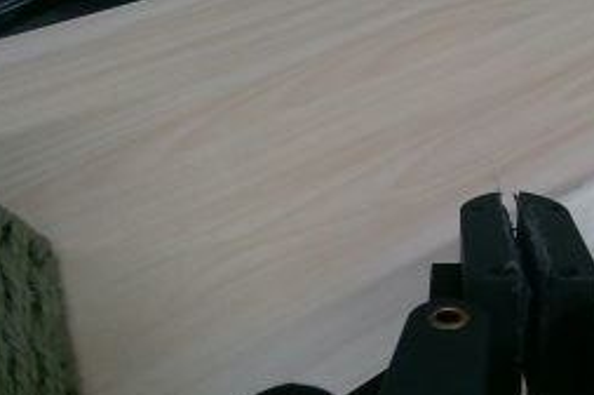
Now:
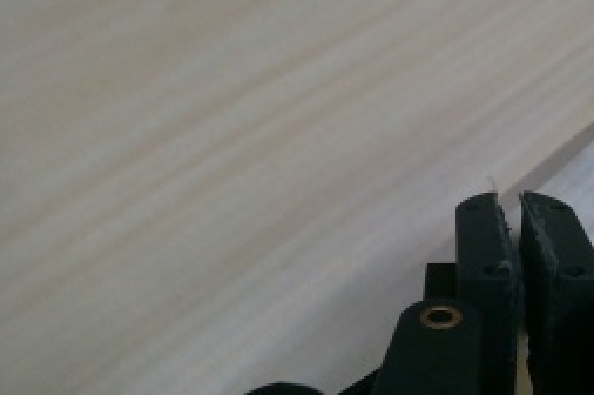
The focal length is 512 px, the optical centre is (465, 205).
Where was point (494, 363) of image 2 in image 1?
on the gripper
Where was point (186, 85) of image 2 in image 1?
[413, 262]
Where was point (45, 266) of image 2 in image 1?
out of view
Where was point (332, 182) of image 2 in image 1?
hidden
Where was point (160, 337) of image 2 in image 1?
out of view
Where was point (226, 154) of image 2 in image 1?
hidden
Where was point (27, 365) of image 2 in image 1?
out of view
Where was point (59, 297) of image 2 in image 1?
out of view
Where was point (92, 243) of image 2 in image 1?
out of view
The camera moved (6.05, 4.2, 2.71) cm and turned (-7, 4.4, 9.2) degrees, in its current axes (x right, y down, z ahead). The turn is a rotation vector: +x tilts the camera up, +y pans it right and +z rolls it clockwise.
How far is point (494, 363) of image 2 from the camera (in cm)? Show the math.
In image 1: it moves with the camera, so can't triangulate
Depth ≈ 8.0 cm
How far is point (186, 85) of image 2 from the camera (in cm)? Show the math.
In image 1: (413, 262)
Lens distortion: small
Corrected for the turn = (413, 262) rotated by (7, -4.4, -9.2) degrees = (378, 210)
Disparity in x = 378 − 186 = 192 px
Pixels from centre = 378 − 465 = -87 px
Depth = (focal length × move right − pixels from centre × move ahead) ÷ disparity = (512 × 6.05 − (-87) × 2.71) ÷ 192 = (3097.6 − (-235.77)) ÷ 192 = 3333.37 ÷ 192 = 17.4 cm
